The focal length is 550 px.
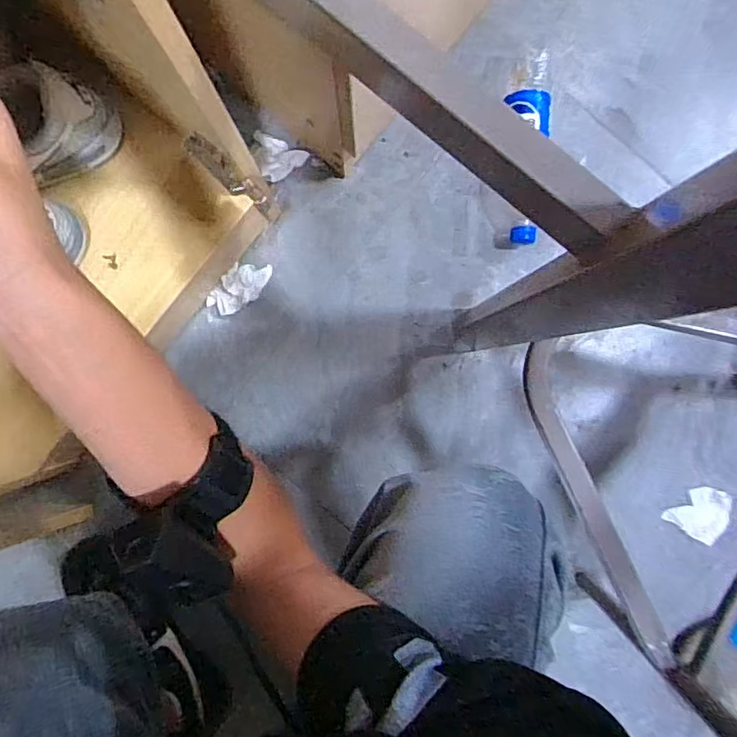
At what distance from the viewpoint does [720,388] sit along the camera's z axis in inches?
26.76

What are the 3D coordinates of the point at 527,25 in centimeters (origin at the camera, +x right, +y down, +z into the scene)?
(19.8, -42.6, 69.2)

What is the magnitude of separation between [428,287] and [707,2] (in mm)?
494

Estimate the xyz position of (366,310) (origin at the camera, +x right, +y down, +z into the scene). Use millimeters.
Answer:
(-3, -72, 693)

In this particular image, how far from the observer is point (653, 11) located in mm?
692

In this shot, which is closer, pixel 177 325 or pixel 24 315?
pixel 24 315

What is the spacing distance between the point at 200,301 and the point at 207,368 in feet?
0.272

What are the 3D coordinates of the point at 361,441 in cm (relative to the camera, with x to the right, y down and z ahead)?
(-0.8, 9.1, 69.0)

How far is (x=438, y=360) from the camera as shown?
0.696 meters

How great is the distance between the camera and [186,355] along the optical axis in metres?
0.688

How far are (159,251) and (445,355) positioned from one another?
35.3cm

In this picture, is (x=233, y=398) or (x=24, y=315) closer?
(x=24, y=315)

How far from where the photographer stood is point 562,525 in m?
0.666

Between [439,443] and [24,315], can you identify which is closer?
[24,315]

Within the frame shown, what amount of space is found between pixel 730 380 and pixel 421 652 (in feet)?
1.890

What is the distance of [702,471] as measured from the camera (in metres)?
0.689

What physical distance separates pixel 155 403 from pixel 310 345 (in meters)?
0.402

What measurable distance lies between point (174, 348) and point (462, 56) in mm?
513

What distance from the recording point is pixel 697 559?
685 mm

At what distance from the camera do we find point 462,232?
68.4 centimetres

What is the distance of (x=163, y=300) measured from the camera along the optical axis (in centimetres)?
59.5
